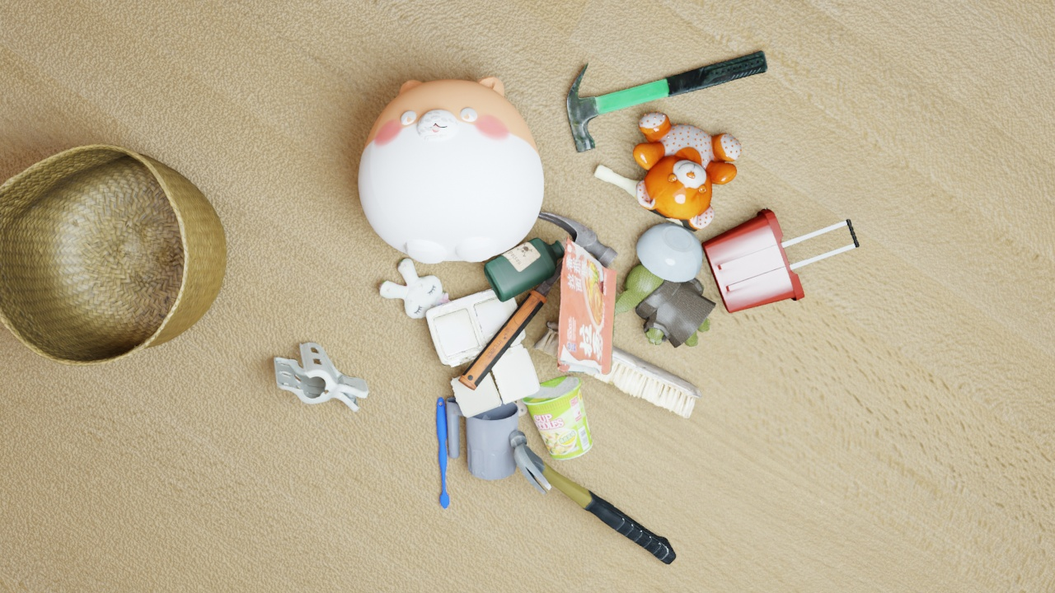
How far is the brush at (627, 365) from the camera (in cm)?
118.8
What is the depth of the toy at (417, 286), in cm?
120.8
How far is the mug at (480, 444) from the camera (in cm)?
119.9
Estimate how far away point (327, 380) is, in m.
1.14
